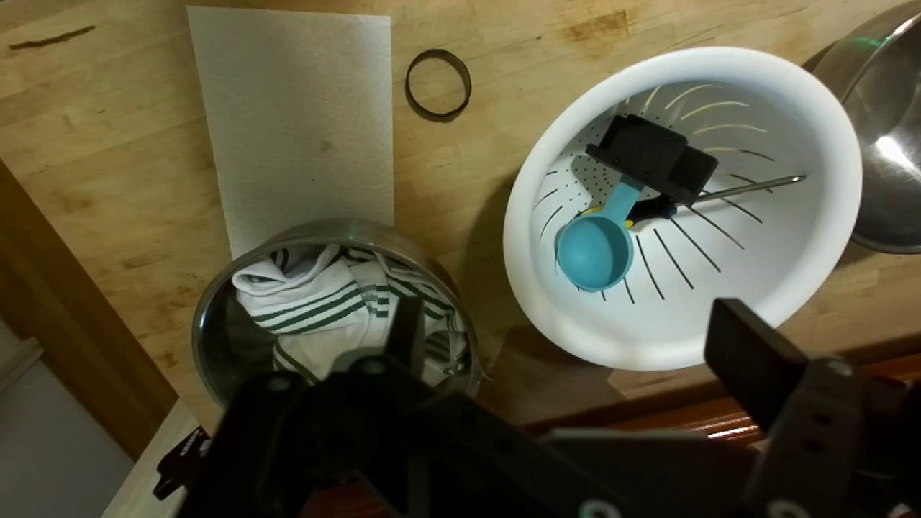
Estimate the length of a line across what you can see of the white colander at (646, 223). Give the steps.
Real size ≈ 26.1 cm
Opposite edges: (513, 290), (850, 123)
Size in pixels = √((850 − 513)² + (290 − 123)²) = 376 px
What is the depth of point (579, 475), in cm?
7.5
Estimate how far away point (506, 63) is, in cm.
48.9
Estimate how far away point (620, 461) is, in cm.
9.0
